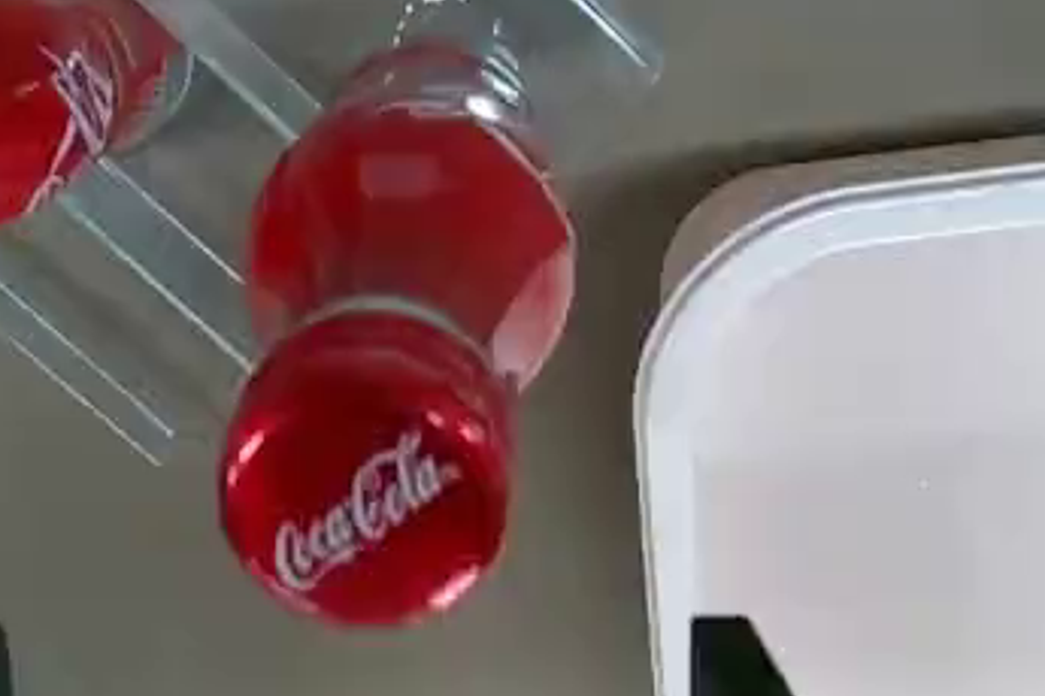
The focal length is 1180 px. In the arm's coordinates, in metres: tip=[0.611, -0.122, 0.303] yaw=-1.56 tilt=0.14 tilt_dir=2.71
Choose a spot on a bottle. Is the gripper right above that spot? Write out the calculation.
Bottle: at (371, 346)
Spot straight below the gripper: (452, 172)
Error right in the picture ≈ 0.006 m (measured in the arm's xy plane; from this camera angle, the point appears left of the landing spot)
Error up in the picture ≈ 0.050 m (measured in the arm's xy plane; from this camera angle, the point appears below the landing spot)
Picture right, in the arm's axes = (cos(yaw), sin(yaw)) = (cos(-1.56), sin(-1.56)) = (0.011, -1.000)
Picture up, in the arm's axes = (-sin(yaw), cos(yaw)) = (1.000, 0.011)
Move = error right × picture right + error up × picture up = 0.006 × (0.011, -1.000) + 0.050 × (1.000, 0.011) = (0.050, -0.005) m
New position = tip + move = (0.611, -0.122) + (0.050, -0.005) = (0.661, -0.127) m
Length of the move = √(0.050² + (-0.005)²) = 0.050 m
Lined up (within 0.02 m)? 0.050 ≥ 0.02, so no
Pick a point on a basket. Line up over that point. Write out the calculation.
Basket: at (1028, 488)
Spot straight below the gripper: (452, 172)
Error right in the picture ≈ 0.223 m
Error up in the picture ≈ -0.125 m
Picture right, in the arm's axes = (cos(yaw), sin(yaw)) = (cos(-1.56), sin(-1.56)) = (0.011, -1.000)
Picture up, in the arm's axes = (-sin(yaw), cos(yaw)) = (1.000, 0.011)
Move = error right × picture right + error up × picture up = 0.223 × (0.011, -1.000) + (-0.125) × (1.000, 0.011) = (-0.123, -0.224) m
New position = tip + move = (0.611, -0.122) + (-0.123, -0.224) = (0.488, -0.346) m
Length of the move = √((-0.123)² + (-0.224)²) = 0.256 m
Lined up before the move (within 0.02 m)? 0.256 ≥ 0.02, so no
